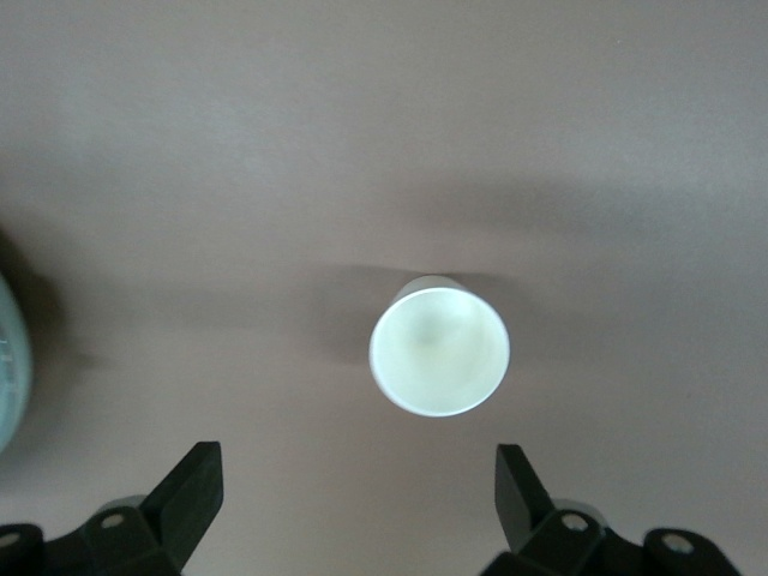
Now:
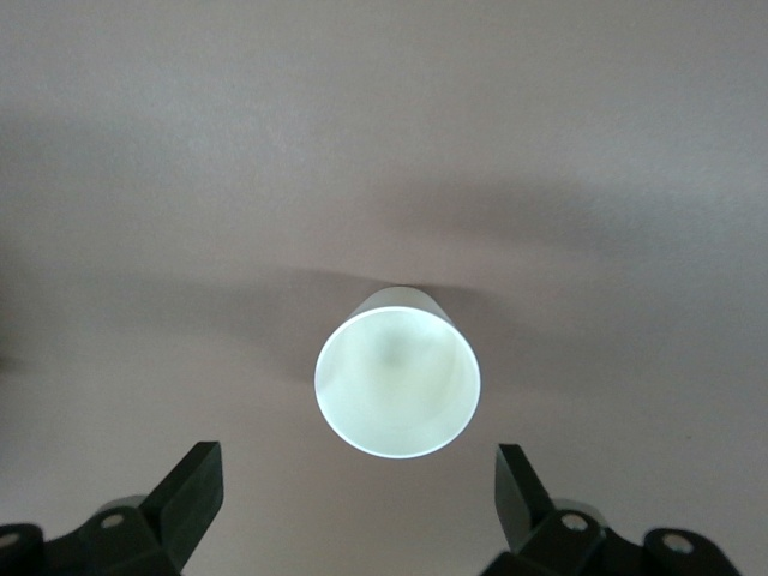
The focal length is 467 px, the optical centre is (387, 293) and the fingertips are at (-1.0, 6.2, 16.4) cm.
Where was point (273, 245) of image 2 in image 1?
[318, 246]
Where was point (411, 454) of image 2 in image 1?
[450, 412]
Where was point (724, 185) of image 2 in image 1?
[705, 173]
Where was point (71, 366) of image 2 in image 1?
[146, 361]
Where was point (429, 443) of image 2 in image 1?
[465, 403]
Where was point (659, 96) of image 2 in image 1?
[646, 100]
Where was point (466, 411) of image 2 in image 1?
[496, 376]
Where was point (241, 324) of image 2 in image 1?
[294, 316]
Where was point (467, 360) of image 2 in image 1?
[495, 333]
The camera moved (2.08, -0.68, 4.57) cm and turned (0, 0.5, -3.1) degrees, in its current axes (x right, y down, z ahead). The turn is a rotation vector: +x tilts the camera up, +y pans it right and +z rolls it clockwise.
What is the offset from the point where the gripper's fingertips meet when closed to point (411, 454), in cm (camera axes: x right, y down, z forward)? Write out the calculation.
Match in image 1: (450, 412)
Lens distortion: small
Corrected for the turn = (450, 412) rotated by (0, -0.5, 3.1) degrees = (439, 415)
Parallax in y = 415 − 454 = -39 px
Pixels from centre = 415 − 293 = 122 px
Depth = (focal length × move down − pixels from centre × move ahead) ÷ parallax = (467 × (-0.68) − 122 × 4.57) ÷ (-39) = (-317.56 − 557.54) ÷ (-39) = -875.1 ÷ (-39) = 22.4 cm
Right of the camera = (x − centre x) × depth ÷ focal length = (411 − 387) × 22.4 ÷ 467 = 1.2 cm
Down from the camera = (y − centre y) × depth ÷ focal length = (454 − 293) × 22.4 ÷ 467 = 7.7 cm
Offset = (right, down, depth) − fingertips = (1.2, 7.7, 22.4) − (-1.0, 6.2, 16.4) = (2.2, 1.5, 6.0) cm
Would the fingertips close on that exact spot? no
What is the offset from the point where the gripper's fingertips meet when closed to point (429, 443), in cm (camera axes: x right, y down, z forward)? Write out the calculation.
Match in image 1: (465, 403)
Lens distortion: small
Corrected for the turn = (465, 403) rotated by (0, -0.5, 3.1) degrees = (455, 407)
Parallax in y = 407 − 443 = -36 px
Pixels from centre = 407 − 293 = 114 px
Depth = (focal length × move down − pixels from centre × move ahead) ÷ parallax = (467 × (-0.68) − 114 × 4.57) ÷ (-36) = (-317.56 − 520.98) ÷ (-36) = -838.54 ÷ (-36) = 23.3 cm
Right of the camera = (x − centre x) × depth ÷ focal length = (429 − 387) × 23.3 ÷ 467 = 2.1 cm
Down from the camera = (y − centre y) × depth ÷ focal length = (443 − 293) × 23.3 ÷ 467 = 7.5 cm
Offset = (right, down, depth) − fingertips = (2.1, 7.5, 23.3) − (-1.0, 6.2, 16.4) = (3.1, 1.3, 6.9) cm
Would the fingertips close on that exact spot? no
